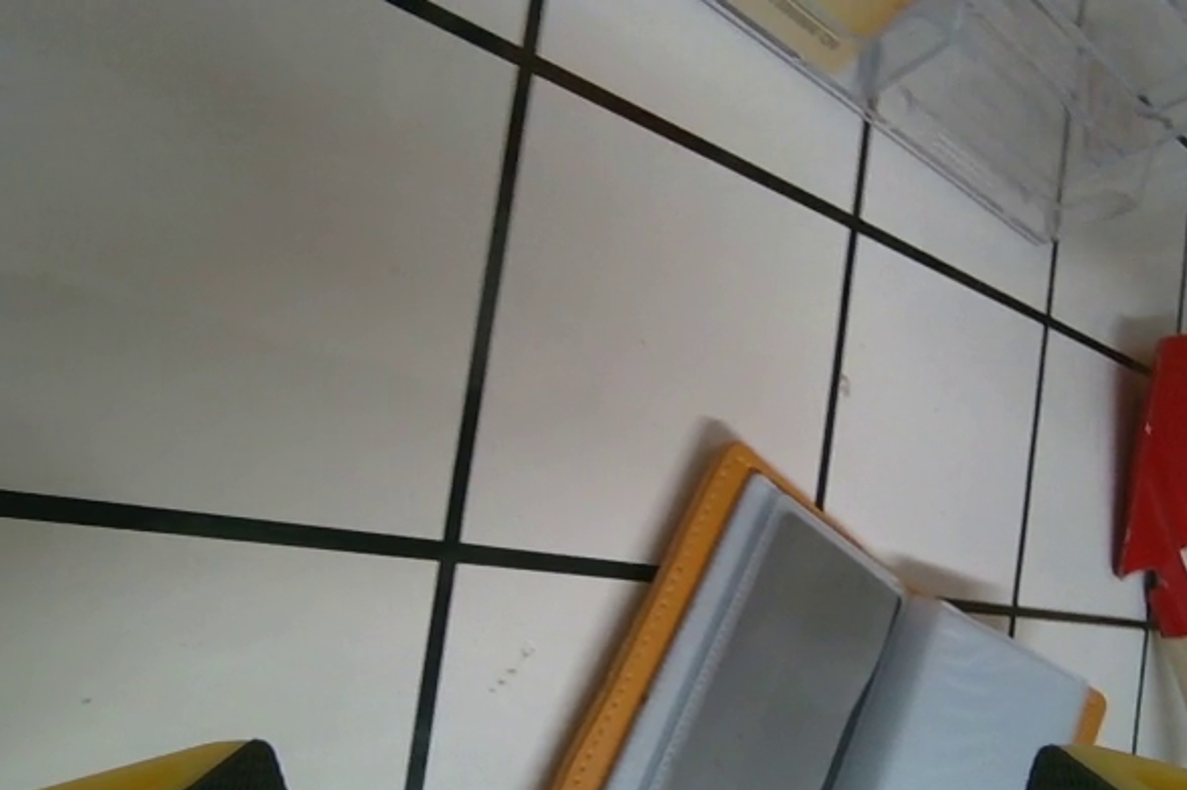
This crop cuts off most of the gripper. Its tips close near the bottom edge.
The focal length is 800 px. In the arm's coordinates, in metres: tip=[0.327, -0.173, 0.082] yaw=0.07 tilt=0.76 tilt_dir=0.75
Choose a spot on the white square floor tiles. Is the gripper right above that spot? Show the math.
White square floor tiles: pixel (245, 306)
Spot straight below the gripper: (425, 663)
Error right in the image ≈ -0.031 m
Error up in the image ≈ 0.064 m
Image right, in the arm's axes = (cos(yaw), sin(yaw)) = (cos(0.07), sin(0.07)) = (0.998, 0.070)
Image up, in the arm's axes = (-sin(yaw), cos(yaw)) = (-0.070, 0.998)
Move = error right · image right + error up · image up = -0.031 · (0.998, 0.070) + 0.064 · (-0.070, 0.998) = (-0.035, 0.062) m
Goal = tip + move = (0.327, -0.173) + (-0.035, 0.062) = (0.292, -0.111) m
Length of the move = √((-0.035)² + 0.062²) = 0.071 m
Lined up (within 0.02 m)? 0.071 ≥ 0.02, so no
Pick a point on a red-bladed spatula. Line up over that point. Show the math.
Red-bladed spatula: pixel (1173, 455)
Spot straight below the gripper: (425, 663)
Error right in the image ≈ 0.289 m
Error up in the image ≈ 0.044 m
Image right, in the arm's axes = (cos(yaw), sin(yaw)) = (cos(0.07), sin(0.07)) = (0.998, 0.070)
Image up, in the arm's axes = (-sin(yaw), cos(yaw)) = (-0.070, 0.998)
Move = error right · image right + error up · image up = 0.289 · (0.998, 0.070) + 0.044 · (-0.070, 0.998) = (0.285, 0.064) m
Goal = tip + move = (0.327, -0.173) + (0.285, 0.064) = (0.612, -0.109) m
Length of the move = √(0.285² + 0.064²) = 0.292 m
Lined up before the move (within 0.02 m)? 0.292 ≥ 0.02, so no
